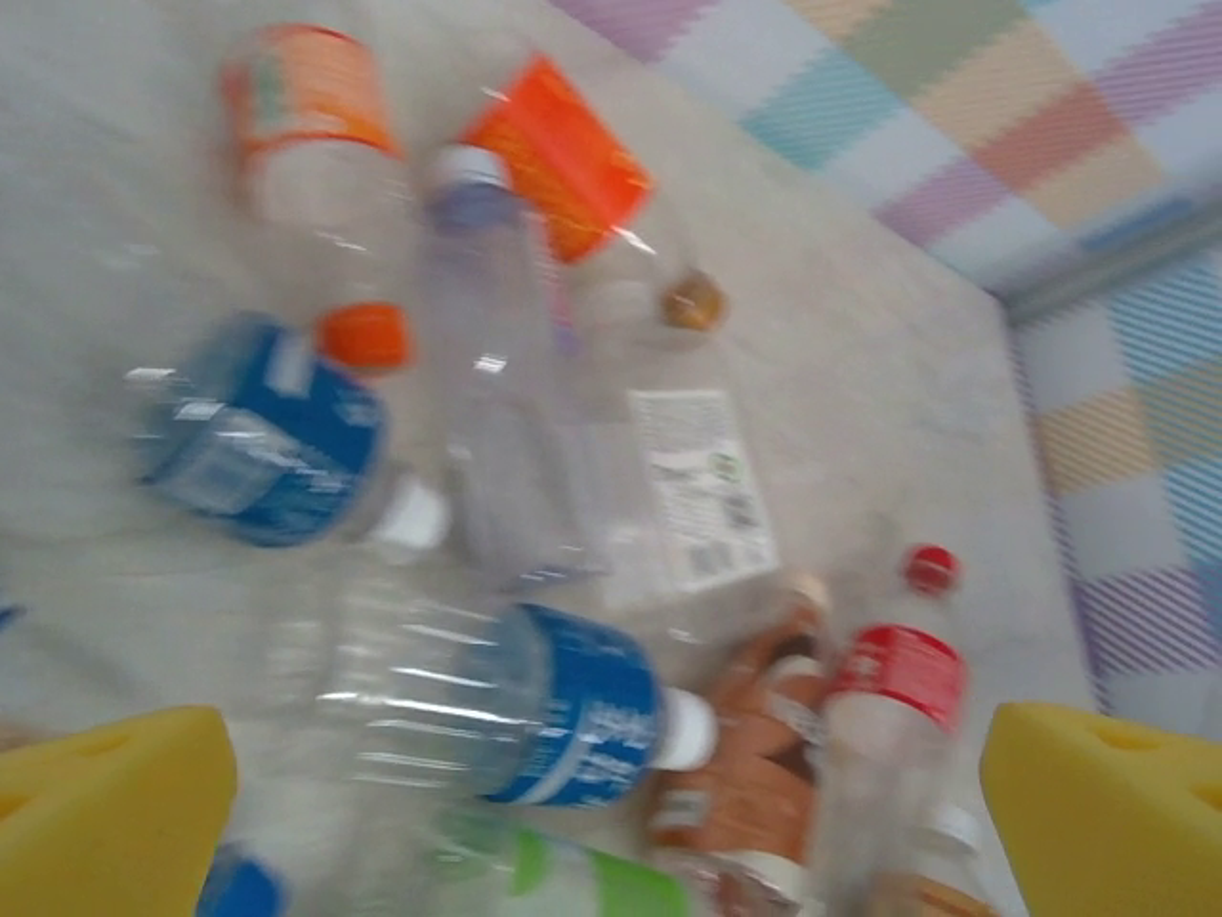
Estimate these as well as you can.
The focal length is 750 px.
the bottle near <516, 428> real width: 5.0 cm
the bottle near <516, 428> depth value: 28.0 cm
